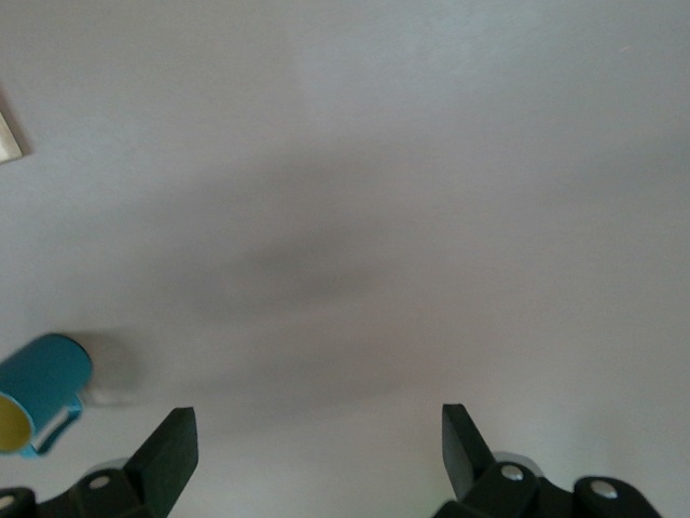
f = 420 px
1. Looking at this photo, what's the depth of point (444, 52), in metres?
About 0.346 metres from the camera.
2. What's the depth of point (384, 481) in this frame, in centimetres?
I'd say 51.9 centimetres.
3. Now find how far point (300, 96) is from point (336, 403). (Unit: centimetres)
Straight line: 32.9 centimetres.
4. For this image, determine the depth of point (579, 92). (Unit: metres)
It's about 0.352 metres away.
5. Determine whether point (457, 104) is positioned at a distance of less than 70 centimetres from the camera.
Yes
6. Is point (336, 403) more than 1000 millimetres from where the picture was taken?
No
